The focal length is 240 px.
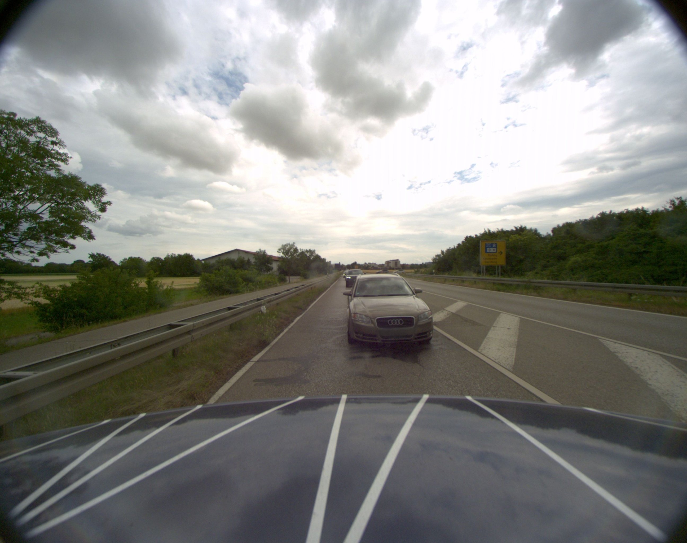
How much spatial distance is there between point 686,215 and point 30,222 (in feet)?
105

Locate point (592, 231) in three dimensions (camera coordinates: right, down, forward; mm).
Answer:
(22096, -3801, 21541)

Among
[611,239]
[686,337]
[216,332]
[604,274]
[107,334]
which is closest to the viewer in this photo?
[216,332]

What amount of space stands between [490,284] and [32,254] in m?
21.7

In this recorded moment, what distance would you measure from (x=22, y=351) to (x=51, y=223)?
131 inches

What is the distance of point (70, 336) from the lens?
7.64 meters

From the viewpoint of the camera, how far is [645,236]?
17157mm

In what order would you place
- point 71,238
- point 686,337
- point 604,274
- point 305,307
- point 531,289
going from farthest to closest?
point 604,274
point 531,289
point 305,307
point 71,238
point 686,337

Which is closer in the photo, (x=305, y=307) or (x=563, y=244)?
(x=305, y=307)

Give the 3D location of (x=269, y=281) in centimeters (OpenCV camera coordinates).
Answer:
(-922, 89, 2940)

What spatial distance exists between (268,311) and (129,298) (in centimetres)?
607

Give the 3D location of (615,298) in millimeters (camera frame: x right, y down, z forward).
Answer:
(10058, 911, 8951)

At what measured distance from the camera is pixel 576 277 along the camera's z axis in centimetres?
1900

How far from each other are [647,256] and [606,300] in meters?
12.5

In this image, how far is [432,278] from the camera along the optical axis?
94.1 ft

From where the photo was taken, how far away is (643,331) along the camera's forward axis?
5.76 meters

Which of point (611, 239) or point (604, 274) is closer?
point (604, 274)

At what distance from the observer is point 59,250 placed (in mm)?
7325

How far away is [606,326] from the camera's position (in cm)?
629

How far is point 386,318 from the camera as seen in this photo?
177 inches

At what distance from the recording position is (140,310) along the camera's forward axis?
9.90 m

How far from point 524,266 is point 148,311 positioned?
108ft
